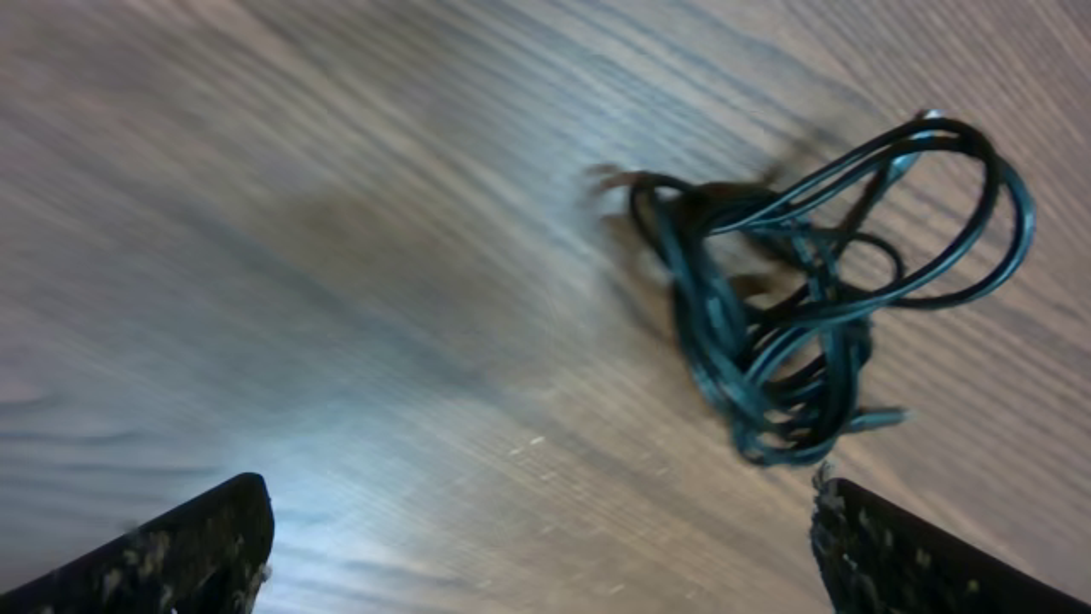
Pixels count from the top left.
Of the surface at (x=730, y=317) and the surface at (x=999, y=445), the surface at (x=730, y=317) is higher.
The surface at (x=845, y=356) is 0.04 m above the table.
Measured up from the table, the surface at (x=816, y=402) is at 0.03 m.
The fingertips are 0.14 m off the table.
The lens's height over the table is 0.22 m.
